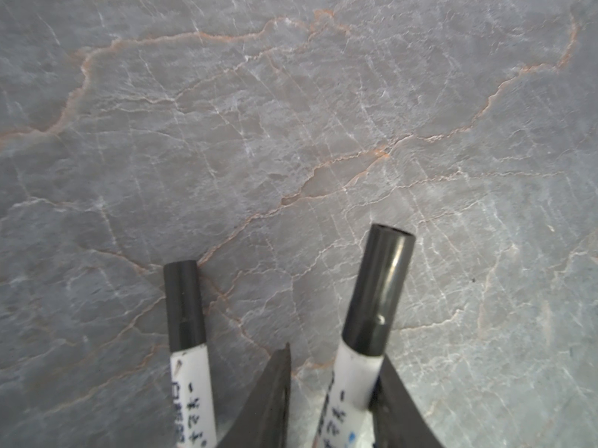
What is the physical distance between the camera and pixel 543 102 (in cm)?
18.4

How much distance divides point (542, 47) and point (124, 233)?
0.34m

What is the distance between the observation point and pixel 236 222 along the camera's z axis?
0.438 feet

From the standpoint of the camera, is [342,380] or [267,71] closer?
[342,380]

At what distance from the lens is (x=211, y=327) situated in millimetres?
122

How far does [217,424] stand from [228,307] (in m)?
0.04

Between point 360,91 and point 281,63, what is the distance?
5.2 cm

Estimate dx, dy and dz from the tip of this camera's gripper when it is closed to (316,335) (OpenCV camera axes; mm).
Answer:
(0, 3, 32)

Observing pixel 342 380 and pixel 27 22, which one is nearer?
pixel 342 380

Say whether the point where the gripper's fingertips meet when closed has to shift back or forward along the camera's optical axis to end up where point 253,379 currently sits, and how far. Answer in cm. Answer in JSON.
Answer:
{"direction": "forward", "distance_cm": 2.5}

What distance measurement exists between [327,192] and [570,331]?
6.95 inches

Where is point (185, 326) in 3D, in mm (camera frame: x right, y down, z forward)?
(-46, 39, 110)

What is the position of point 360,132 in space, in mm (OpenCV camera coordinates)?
(39, -54, 155)

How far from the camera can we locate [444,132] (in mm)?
164

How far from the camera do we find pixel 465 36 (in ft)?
0.61

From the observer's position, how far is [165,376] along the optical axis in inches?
4.57

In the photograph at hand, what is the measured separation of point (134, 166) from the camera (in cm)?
13.3

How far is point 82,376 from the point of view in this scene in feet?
0.37

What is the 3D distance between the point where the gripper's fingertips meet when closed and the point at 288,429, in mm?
46

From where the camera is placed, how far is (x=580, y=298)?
0.495 feet

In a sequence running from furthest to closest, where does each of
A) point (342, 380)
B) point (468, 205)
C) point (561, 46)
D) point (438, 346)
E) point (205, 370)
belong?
point (561, 46)
point (468, 205)
point (438, 346)
point (205, 370)
point (342, 380)

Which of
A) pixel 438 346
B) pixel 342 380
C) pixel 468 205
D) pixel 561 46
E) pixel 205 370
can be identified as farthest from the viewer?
pixel 561 46

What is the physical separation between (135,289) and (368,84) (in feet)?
0.56

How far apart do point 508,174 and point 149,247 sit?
0.23 meters

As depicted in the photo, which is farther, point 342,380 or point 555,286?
point 555,286

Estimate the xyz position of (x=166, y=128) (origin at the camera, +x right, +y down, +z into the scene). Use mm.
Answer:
(-69, -47, 140)

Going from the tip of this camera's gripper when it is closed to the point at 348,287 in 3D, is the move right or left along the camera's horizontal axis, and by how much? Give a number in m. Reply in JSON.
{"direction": "right", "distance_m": 0.018}
